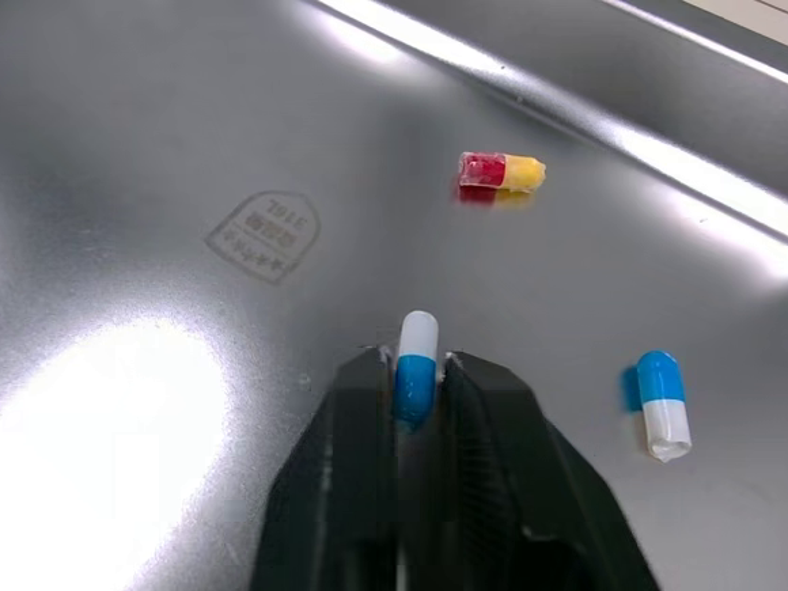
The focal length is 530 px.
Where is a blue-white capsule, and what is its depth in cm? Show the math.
Position in the image: (415, 355)
Endpoints: (414, 427), (417, 311)
Size in pixels = sqrt((417 - 414)**2 + (427 - 311)**2) = 116 px
Actual size ~ 2.3 cm
Depth = focal length * actual size / size in pixels = 530 * 2.3 / 116 = 10.5 cm
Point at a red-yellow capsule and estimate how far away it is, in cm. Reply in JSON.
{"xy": [503, 173], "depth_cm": 12.2}
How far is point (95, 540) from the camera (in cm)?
8.6
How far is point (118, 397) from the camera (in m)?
0.10
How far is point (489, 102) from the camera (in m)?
0.14
